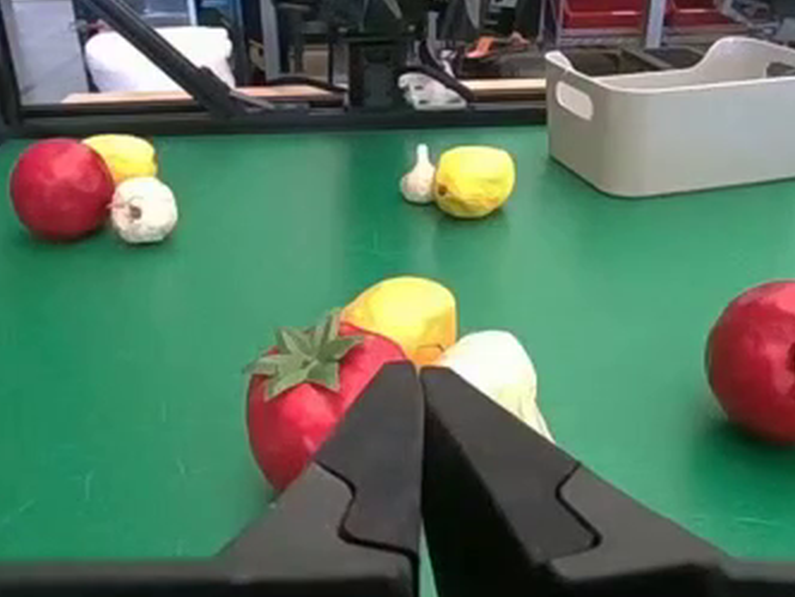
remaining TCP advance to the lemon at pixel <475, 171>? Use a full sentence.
Along the gripper's pointing direction, the lemon at pixel <475, 171> lies ahead of the fingertips by 416 millimetres.
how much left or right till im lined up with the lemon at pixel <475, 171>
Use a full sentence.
Centering the tool tip on the lemon at pixel <475, 171> calls for a sideways translation of 75 millimetres to the right.
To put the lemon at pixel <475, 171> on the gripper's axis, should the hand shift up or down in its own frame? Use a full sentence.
To aim directly at the lemon at pixel <475, 171>, the end effector must shift, in its own frame, down.
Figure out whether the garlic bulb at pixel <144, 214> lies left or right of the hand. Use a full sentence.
In this image, the garlic bulb at pixel <144, 214> sits on the gripper's left.
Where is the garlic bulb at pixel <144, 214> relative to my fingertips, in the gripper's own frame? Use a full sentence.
In gripper coordinates, the offset from the fingertips to the garlic bulb at pixel <144, 214> is 142 millimetres to the left, 91 millimetres down and 384 millimetres forward.
